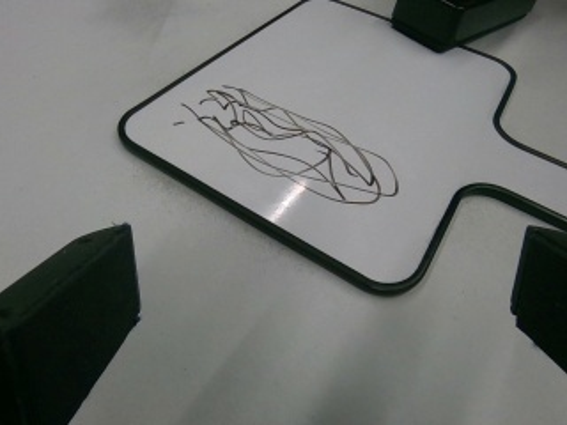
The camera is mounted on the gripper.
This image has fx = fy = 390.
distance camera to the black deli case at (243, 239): Not in view
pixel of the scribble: (296, 146)
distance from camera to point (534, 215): 178 mm
